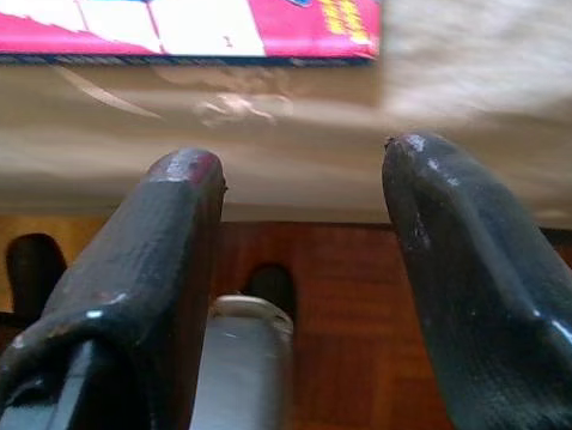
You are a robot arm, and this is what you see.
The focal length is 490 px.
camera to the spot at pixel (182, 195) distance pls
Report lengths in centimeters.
7.1
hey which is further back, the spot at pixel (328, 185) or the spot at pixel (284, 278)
spot at pixel (284, 278)
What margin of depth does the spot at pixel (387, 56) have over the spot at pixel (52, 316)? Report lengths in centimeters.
14.9
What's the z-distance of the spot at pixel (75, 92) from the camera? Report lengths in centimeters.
22.2
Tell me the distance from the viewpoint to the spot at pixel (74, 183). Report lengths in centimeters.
25.9
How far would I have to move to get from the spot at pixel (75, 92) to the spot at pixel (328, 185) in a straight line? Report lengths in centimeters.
13.1
